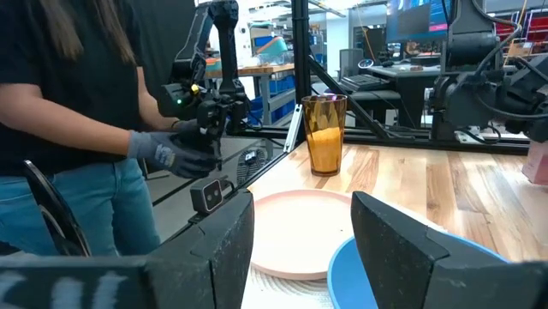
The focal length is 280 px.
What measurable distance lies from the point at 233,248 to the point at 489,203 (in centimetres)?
52.7

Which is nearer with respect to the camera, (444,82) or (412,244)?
(412,244)

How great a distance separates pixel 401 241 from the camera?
2.72 inches

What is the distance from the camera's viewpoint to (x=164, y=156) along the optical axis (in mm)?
587

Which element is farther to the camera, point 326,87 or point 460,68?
point 326,87

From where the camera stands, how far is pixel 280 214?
0.46 metres

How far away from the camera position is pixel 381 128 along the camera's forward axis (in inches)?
30.55

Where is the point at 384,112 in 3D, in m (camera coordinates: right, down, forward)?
(0.527, -0.210, 1.322)

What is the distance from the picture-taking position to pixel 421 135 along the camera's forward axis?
762mm

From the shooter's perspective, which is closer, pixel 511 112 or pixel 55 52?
pixel 511 112

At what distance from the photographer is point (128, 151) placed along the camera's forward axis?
23.15 inches

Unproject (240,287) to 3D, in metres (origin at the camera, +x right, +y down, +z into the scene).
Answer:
(-0.010, 0.039, 0.083)

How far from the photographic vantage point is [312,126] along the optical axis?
58.7 centimetres

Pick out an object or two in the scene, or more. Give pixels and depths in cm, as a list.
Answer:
- person [78,129]: 55.3 cm

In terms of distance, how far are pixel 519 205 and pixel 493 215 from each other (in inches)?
2.42

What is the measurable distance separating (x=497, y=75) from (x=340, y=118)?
0.26 meters

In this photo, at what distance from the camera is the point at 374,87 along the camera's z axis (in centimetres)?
143.1

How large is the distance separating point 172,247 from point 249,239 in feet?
0.11
